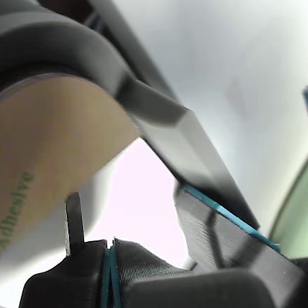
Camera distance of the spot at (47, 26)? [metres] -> 0.102m
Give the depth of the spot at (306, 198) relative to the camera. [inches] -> 21.2in
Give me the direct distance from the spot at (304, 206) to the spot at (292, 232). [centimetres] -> 3.4cm
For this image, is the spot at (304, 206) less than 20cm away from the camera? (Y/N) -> N
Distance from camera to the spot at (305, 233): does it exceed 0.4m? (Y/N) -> Y
